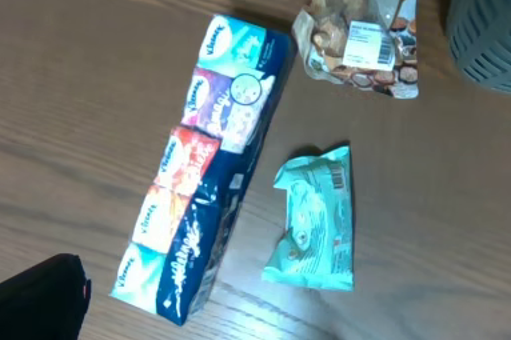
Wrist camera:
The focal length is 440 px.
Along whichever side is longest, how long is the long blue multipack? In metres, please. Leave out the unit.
0.260

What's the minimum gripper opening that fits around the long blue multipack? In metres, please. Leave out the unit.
0.081

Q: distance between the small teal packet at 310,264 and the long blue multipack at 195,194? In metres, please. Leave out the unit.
0.115

